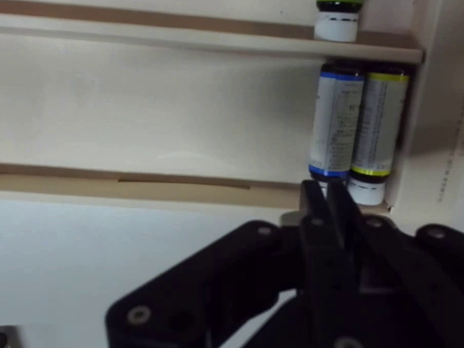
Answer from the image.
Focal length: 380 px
Q: Taking x to grow rightward, would the offset dx = x_centre - x_object for the yellow-banded bottle at (379, 124) be negative or positive?
A) negative
B) positive
A: A
Q: In a left-right mirrored copy of this photo, which side shows the blue-banded bottle at (337, 121), right or left?
A) right
B) left
A: B
Q: Which side edge, left or right, could the blue-banded bottle at (337, 121) reach only after the longer sideways trip?
A) right
B) left
A: B
